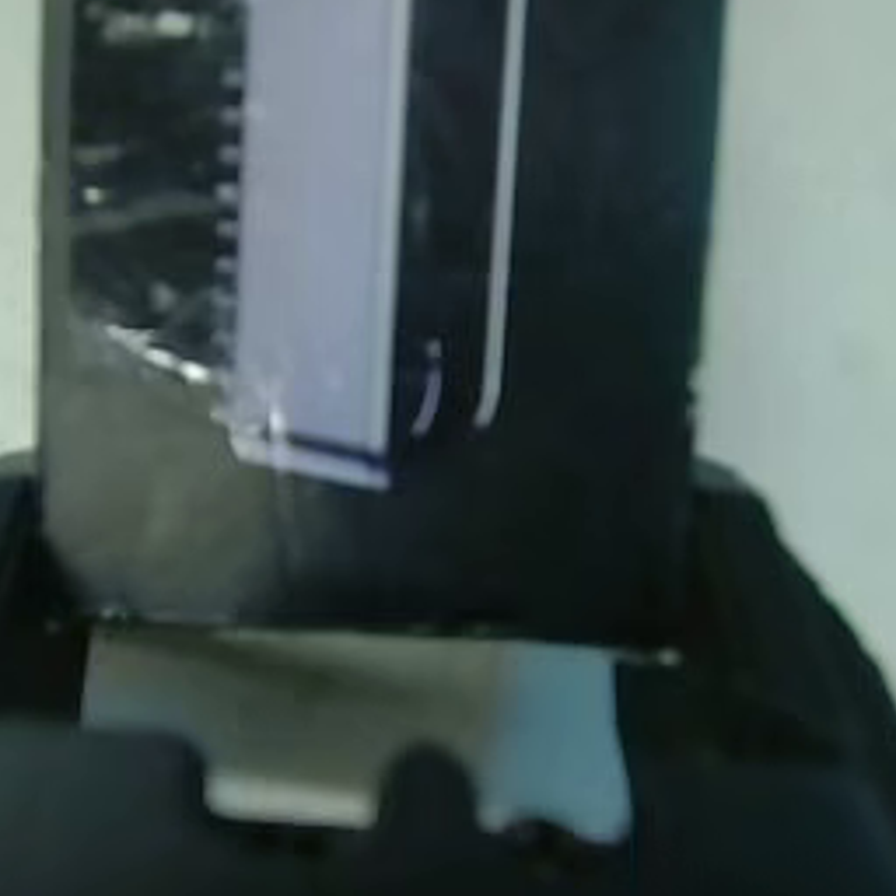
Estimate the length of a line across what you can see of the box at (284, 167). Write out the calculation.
Actual span ≈ 5.6 cm
Edges: (42, 161), (710, 179)
Apparent span = √((710 - 42)² + (179 - 161)²) = 668 px
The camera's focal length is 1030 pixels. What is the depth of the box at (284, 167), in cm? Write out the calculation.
Depth = focal length × actual span / apparent span = 1030 × 5.6 / 668 = 8.6 cm
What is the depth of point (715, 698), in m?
0.080
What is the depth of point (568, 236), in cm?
8.6
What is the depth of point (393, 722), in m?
0.117
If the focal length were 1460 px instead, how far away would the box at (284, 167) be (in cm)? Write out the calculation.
Depth = focal length × actual span / apparent span = 1460 × 5.6 / 668 = 12.2 cm
